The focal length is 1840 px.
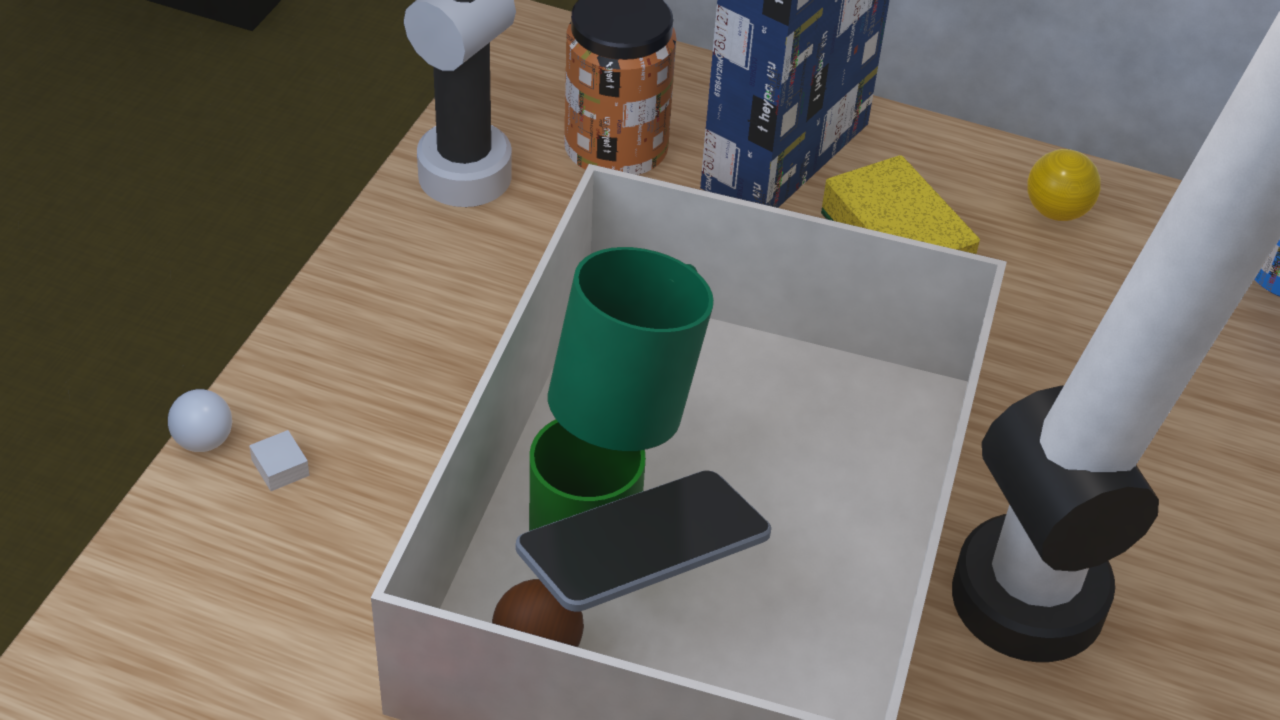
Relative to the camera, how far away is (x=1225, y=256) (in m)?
0.96

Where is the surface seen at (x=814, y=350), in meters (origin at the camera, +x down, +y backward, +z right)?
(-0.007, -1.356, 0.128)

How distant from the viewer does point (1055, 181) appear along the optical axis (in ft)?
4.70

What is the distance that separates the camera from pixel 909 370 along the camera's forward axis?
53.00 inches

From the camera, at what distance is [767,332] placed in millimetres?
1367

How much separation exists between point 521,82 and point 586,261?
0.46 m

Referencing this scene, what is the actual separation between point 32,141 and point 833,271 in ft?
5.57

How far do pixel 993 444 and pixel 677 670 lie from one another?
0.24 m

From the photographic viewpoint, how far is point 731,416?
4.289 feet

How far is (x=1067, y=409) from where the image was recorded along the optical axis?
1070mm

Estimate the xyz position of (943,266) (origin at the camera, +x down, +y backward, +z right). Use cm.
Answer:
(-6.5, -127.2, 20.9)

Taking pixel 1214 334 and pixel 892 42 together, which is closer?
pixel 1214 334

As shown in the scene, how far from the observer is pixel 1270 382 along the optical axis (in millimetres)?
1359

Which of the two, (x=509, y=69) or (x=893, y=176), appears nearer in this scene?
(x=893, y=176)

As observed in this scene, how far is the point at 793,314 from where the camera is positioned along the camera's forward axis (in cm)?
134.6

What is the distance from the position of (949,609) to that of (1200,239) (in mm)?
340

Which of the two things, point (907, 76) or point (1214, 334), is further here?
point (907, 76)
